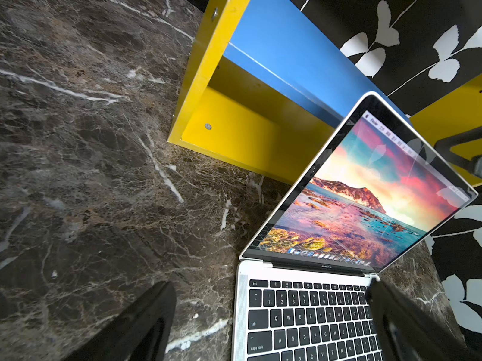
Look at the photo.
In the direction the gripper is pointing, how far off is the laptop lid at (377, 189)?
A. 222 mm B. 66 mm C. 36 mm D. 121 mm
D. 121 mm
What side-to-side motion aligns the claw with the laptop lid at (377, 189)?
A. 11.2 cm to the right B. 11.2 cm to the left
A. 11.2 cm to the right
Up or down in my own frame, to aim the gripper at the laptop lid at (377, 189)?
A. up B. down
B. down
